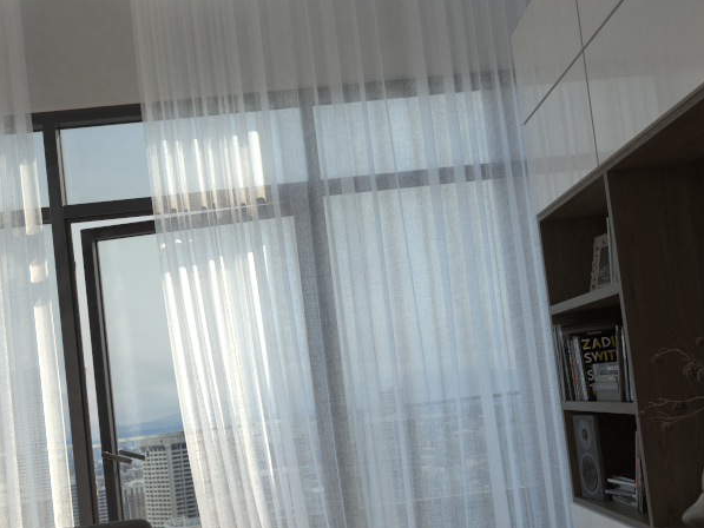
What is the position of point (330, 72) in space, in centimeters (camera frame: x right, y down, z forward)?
(-9, -86, 473)

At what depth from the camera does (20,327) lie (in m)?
4.53

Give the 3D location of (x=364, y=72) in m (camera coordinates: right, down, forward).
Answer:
(0.06, -0.88, 4.88)

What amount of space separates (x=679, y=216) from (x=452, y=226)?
1.52 metres

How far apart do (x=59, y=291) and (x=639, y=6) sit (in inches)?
118

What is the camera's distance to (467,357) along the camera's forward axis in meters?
4.69

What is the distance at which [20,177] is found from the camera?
4.64m

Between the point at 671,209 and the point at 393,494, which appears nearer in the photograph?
the point at 671,209

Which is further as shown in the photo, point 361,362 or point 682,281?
point 361,362

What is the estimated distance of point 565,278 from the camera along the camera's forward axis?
14.2 ft

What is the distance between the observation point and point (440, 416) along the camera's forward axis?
4.68 meters

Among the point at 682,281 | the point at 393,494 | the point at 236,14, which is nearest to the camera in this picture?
the point at 682,281

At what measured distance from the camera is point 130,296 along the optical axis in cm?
504

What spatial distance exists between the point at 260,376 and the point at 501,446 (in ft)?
3.66

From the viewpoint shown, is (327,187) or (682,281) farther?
(327,187)

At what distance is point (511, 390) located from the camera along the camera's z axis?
15.5 ft

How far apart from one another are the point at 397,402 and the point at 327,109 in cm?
137

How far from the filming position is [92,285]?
16.5ft

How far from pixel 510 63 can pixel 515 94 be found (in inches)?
6.9

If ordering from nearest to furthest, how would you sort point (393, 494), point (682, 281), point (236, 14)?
point (682, 281) → point (393, 494) → point (236, 14)

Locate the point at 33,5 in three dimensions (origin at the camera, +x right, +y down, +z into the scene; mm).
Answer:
(-1453, -1180, 4901)

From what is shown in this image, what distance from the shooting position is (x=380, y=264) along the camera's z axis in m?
4.65

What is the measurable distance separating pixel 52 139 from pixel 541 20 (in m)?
2.32
